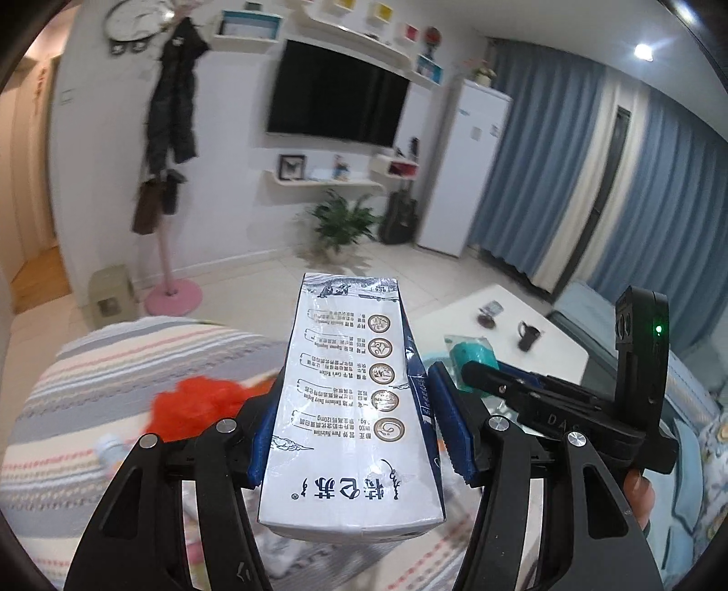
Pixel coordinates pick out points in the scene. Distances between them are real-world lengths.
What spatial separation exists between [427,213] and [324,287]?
2.519m

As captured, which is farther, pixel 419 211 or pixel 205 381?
pixel 419 211

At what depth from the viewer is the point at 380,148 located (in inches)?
79.25

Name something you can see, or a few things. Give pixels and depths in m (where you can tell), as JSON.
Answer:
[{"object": "striped woven table cover", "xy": [113, 363]}, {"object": "tall white-and-navy paper milk carton", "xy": [352, 409], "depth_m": 0.094}]

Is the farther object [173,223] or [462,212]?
[462,212]

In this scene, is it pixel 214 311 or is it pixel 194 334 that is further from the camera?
pixel 214 311

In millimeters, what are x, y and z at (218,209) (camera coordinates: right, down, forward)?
(-894, -560, 1487)

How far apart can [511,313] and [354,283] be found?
1.314 m

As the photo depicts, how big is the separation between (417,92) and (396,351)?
8.319 feet

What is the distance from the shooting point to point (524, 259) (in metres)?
2.345

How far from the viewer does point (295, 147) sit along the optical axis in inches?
62.26

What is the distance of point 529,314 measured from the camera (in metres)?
1.274

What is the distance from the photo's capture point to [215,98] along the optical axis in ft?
3.489

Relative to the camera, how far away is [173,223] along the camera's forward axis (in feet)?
4.358

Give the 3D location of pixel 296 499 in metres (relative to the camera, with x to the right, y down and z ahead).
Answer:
(-0.019, 0.058, 0.064)

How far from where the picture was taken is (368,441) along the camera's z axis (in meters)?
0.085

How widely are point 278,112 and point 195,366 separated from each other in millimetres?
1588

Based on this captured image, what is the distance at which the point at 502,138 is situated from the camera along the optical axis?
213.0 cm
